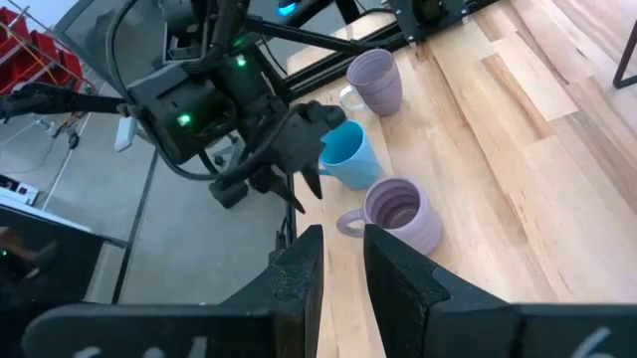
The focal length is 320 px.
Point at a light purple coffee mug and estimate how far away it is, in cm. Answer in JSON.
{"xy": [374, 81], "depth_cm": 53.7}
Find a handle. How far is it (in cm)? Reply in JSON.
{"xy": [354, 107], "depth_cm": 61.9}
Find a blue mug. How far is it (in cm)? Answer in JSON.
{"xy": [359, 177], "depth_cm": 53.2}
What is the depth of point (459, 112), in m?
0.55
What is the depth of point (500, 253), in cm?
41.4
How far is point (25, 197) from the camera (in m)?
3.27
